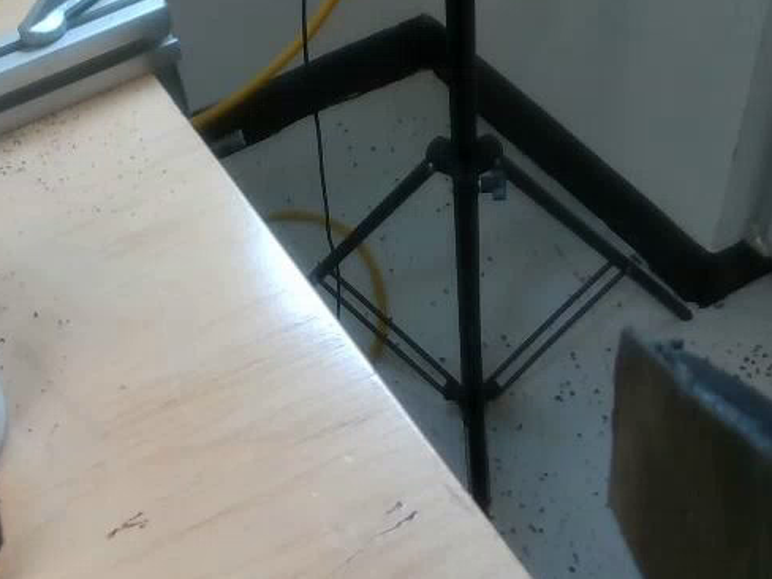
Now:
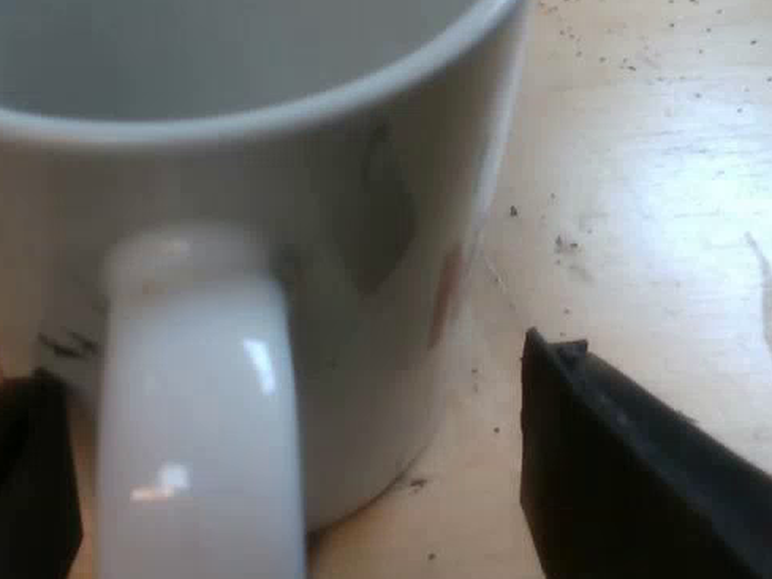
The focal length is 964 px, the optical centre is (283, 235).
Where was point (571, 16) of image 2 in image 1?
[64, 190]
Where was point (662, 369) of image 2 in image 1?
[111, 367]
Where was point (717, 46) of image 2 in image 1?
[144, 180]
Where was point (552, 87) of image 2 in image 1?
[55, 236]
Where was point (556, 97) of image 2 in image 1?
[56, 241]
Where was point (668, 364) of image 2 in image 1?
[115, 364]
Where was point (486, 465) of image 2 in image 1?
[24, 448]
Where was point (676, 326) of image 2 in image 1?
[119, 343]
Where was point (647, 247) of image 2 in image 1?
[106, 307]
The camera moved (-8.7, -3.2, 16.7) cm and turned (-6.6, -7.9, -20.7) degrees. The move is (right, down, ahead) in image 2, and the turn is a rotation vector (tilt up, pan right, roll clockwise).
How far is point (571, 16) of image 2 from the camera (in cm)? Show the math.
Same point in image 1: (64, 190)
Lens distortion: small
Without the rotation = (64, 190) rotated by (6.6, 7.9, 20.7) degrees = (245, 31)
Disparity in x = 245 − 571 = -326 px
Pixels from centre = 245 − 283 = -38 px
Depth = (focal length × move right − pixels from centre × move ahead) / disparity = (964 × (-8.7) − (-38) × 16.7) / (-326) = (-8386.8 − (-634.6)) / (-326) = -7752.2 / (-326) = 23.8 cm
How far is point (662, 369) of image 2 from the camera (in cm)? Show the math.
Same point in image 1: (111, 367)
Lens distortion: small
Without the rotation = (111, 367) rotated by (6.6, 7.9, 20.7) degrees = (229, 212)
Disparity in x = 229 − 662 = -433 px
Pixels from centre = 229 − 283 = -54 px
Depth = (focal length × move right − pixels from centre × move ahead) / disparity = (964 × (-8.7) − (-54) × 16.7) / (-433) = (-8386.8 − (-901.8)) / (-433) = -7485 / (-433) = 17.3 cm
